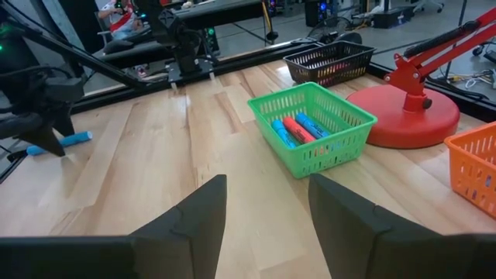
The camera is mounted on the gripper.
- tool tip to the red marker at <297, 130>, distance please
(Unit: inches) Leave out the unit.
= 10
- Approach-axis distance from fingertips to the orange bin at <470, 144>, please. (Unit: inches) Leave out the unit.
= 5
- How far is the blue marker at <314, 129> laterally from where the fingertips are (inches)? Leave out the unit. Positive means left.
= -3
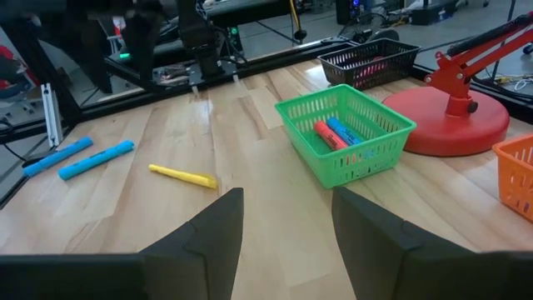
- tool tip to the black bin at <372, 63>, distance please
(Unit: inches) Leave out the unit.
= 17
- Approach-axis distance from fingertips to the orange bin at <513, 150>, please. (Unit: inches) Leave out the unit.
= 5
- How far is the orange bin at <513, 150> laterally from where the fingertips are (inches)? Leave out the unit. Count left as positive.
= -8
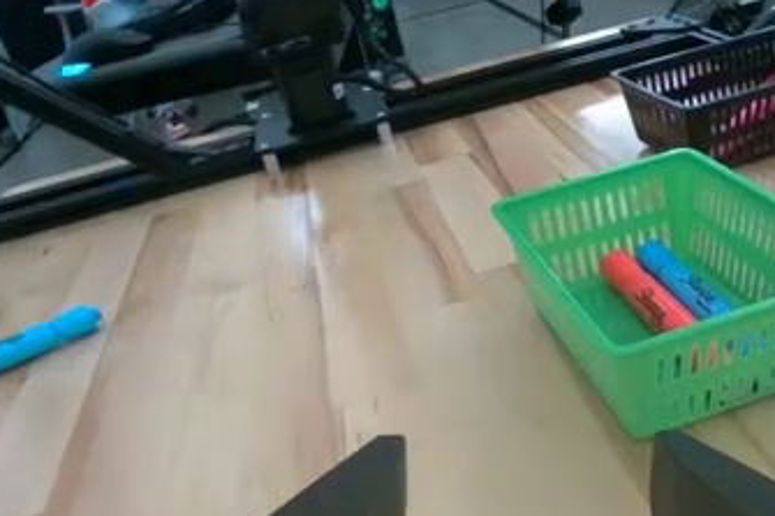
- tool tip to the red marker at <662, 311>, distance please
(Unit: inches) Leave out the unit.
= 10
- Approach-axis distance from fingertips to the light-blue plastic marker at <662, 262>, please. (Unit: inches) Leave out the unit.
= 11
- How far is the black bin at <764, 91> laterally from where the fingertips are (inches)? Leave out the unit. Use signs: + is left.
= -7
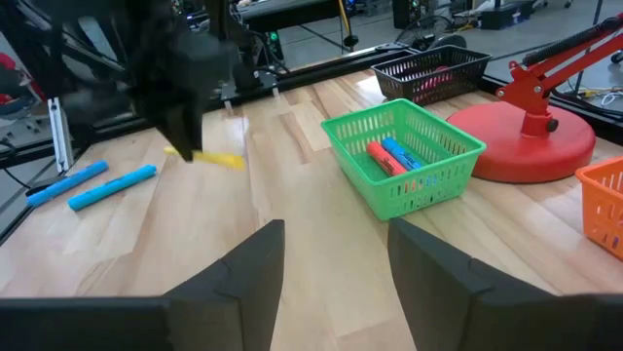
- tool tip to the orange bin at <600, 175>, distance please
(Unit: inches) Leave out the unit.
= 9
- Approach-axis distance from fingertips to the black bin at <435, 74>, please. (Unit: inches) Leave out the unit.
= 16
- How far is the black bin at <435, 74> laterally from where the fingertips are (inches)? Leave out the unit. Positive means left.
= -7
